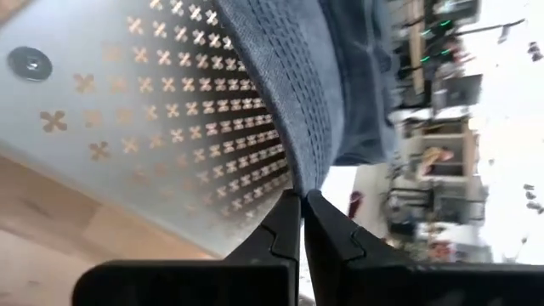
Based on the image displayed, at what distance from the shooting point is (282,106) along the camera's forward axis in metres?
0.104

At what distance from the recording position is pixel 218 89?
144 millimetres

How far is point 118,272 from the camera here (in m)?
0.034

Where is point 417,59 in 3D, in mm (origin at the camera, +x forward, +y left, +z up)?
(3329, -1751, 1166)

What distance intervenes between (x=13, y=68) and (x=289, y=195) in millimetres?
92

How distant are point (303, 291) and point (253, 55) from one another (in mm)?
214

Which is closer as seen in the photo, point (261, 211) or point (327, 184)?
point (261, 211)

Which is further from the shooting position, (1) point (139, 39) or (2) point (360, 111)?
(2) point (360, 111)

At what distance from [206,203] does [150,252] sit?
165 mm

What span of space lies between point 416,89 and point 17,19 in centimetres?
398.1

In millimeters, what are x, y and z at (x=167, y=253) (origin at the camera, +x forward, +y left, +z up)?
(283, 110, -101)

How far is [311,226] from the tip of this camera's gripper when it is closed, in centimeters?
2.8

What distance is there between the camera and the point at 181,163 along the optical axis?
13.0 cm

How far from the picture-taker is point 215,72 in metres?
0.141

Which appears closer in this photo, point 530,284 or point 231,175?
point 530,284

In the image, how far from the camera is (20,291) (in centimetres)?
18.5

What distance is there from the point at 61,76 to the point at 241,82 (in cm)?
8.3

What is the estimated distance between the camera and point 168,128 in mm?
124

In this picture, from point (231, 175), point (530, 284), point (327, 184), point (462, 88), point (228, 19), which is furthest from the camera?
point (462, 88)

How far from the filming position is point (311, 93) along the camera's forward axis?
0.124 meters

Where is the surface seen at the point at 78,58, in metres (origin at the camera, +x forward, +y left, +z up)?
(0.093, 0.067, 0.033)

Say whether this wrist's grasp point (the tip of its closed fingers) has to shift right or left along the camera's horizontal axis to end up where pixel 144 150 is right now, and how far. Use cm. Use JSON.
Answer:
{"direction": "left", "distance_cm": 6.4}

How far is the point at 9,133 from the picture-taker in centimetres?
7.9

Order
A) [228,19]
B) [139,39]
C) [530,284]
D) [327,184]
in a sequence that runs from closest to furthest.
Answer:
[530,284]
[228,19]
[139,39]
[327,184]

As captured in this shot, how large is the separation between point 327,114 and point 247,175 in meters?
0.061

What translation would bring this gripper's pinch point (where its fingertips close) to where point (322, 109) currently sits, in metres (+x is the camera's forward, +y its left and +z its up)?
(0.024, -0.013, 0.042)

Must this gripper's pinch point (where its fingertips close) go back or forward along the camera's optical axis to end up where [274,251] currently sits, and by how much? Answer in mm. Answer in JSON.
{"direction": "back", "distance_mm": 49}
